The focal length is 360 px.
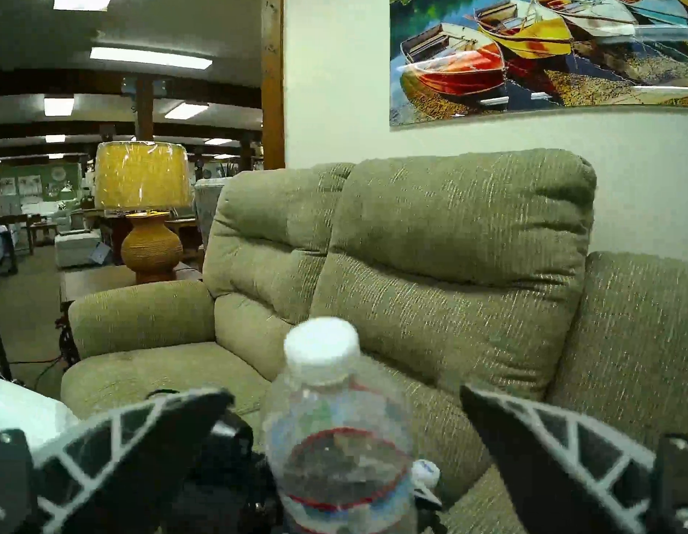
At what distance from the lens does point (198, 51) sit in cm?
362.7

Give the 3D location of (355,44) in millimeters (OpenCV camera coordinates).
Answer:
(42, -851, 1335)

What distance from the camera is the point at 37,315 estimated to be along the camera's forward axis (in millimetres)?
3049

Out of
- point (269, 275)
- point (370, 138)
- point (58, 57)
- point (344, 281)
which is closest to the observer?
point (344, 281)

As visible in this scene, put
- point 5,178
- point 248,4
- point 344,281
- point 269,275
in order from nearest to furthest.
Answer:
point 344,281 → point 269,275 → point 248,4 → point 5,178

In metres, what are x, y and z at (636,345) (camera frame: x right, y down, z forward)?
(0.475, 0.120, 0.511)

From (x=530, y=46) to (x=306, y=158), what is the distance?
3.423ft

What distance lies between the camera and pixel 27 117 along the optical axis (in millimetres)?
4269

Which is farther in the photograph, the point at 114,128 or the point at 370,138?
the point at 114,128

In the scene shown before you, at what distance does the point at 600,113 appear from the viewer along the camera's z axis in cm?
77.9

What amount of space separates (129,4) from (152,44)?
86.3cm

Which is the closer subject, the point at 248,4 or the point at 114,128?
the point at 248,4

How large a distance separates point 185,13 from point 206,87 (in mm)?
1652

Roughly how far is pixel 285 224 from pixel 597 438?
105.9 centimetres

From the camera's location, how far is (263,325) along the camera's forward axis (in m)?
1.092

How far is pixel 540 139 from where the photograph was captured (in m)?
0.899

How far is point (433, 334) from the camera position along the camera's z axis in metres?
0.666

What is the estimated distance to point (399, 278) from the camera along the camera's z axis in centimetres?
78.4

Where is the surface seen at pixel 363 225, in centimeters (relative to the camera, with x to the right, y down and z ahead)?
(4.5, -9.9, 82.5)

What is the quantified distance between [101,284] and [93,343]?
574 mm

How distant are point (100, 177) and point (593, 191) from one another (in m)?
1.627

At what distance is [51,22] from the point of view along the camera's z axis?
2510 millimetres

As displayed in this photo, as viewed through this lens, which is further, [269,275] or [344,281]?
[269,275]
